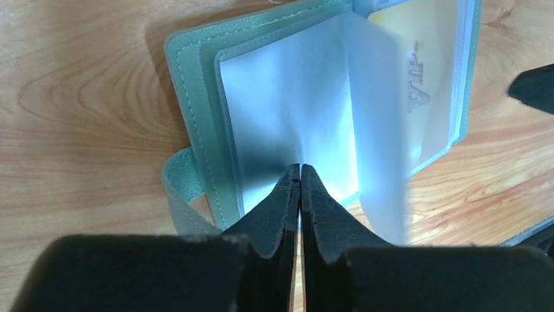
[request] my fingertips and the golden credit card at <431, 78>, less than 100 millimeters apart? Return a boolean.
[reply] True
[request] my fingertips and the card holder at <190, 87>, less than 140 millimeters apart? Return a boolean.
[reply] True
